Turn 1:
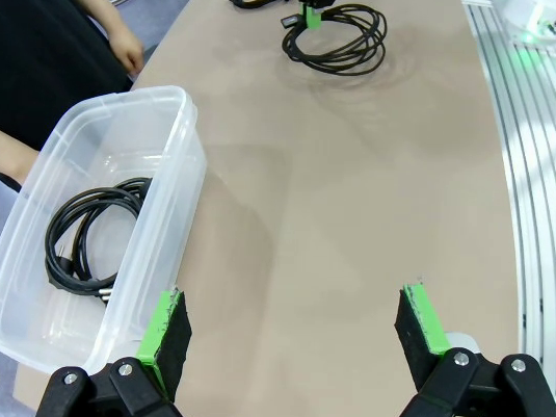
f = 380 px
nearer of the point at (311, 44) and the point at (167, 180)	the point at (167, 180)
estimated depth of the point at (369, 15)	609 mm
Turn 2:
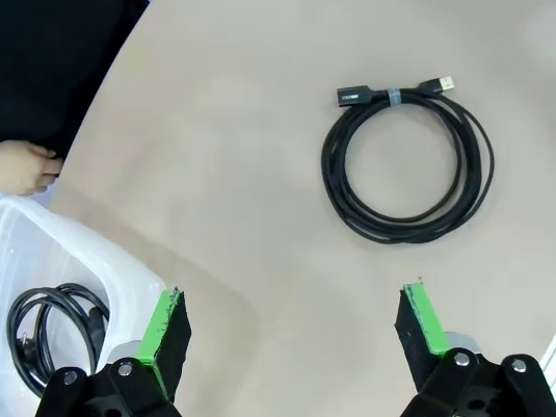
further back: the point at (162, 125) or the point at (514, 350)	the point at (162, 125)
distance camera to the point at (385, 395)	326 mm
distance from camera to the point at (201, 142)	393 mm
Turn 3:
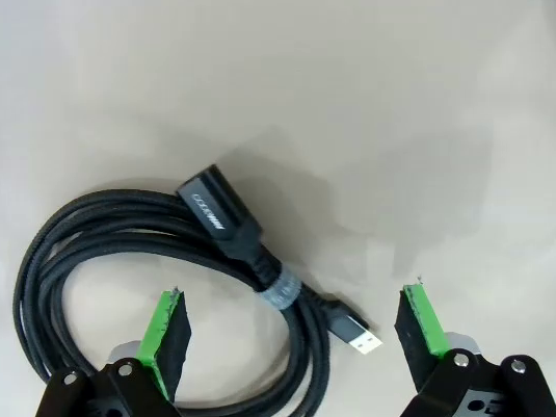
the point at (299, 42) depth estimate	122 mm
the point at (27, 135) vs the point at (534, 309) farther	the point at (534, 309)
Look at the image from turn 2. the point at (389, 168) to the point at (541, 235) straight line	169 mm
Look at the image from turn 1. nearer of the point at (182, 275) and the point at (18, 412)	the point at (182, 275)
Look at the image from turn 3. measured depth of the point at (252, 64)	125 mm
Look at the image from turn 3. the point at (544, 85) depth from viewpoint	129 mm
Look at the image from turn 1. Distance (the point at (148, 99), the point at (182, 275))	214 mm
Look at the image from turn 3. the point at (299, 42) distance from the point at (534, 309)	188 mm
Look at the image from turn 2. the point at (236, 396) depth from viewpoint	360 mm
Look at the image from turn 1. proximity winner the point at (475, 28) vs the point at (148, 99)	the point at (148, 99)
